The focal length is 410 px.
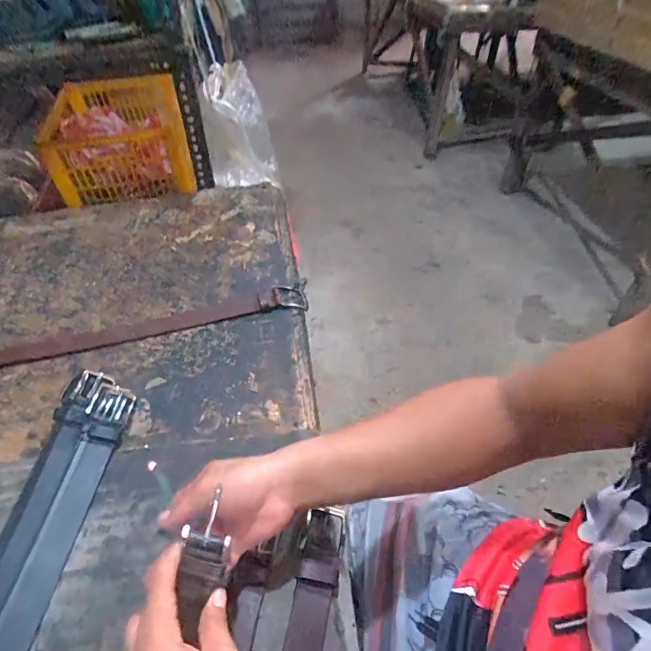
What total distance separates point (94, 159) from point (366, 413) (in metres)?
1.053

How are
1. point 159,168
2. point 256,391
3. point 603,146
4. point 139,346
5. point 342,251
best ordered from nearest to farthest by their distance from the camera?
point 256,391 → point 139,346 → point 159,168 → point 603,146 → point 342,251

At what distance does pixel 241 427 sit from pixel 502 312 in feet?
4.727

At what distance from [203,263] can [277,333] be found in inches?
9.07

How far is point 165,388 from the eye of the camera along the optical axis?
1.837ft

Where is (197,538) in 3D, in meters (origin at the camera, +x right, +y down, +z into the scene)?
(-0.102, 0.169, 0.326)

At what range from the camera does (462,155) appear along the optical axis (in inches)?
102.56

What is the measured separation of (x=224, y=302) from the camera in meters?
0.672

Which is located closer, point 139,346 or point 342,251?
point 139,346

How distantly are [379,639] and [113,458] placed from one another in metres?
0.365

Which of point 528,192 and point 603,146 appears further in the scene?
point 528,192

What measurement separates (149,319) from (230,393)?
8.09 inches

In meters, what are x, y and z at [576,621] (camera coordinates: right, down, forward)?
(0.168, 0.198, 0.275)

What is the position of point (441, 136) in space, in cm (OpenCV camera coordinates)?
(66.1, -107.7, 234.3)

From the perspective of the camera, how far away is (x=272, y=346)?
0.593 meters

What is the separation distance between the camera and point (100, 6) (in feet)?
2.526

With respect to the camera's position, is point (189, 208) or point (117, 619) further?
point (189, 208)

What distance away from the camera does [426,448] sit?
0.373 m

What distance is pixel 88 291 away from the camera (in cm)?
69.3

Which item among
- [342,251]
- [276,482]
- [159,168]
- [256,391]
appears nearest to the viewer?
[276,482]

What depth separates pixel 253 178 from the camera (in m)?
1.076

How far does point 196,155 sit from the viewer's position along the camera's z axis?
87.1 cm

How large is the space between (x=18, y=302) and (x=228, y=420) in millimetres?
450
